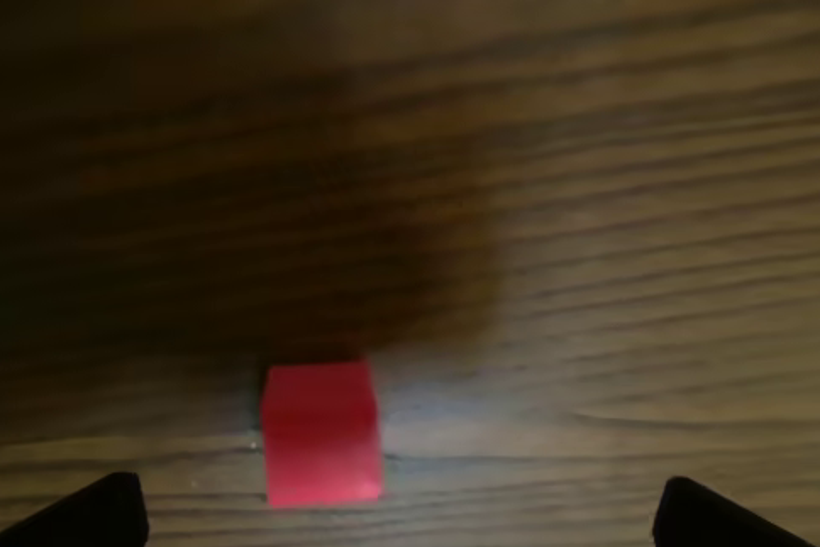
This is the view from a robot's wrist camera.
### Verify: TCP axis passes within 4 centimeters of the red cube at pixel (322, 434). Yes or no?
Yes

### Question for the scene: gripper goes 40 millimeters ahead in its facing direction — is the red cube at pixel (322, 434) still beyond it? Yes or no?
No

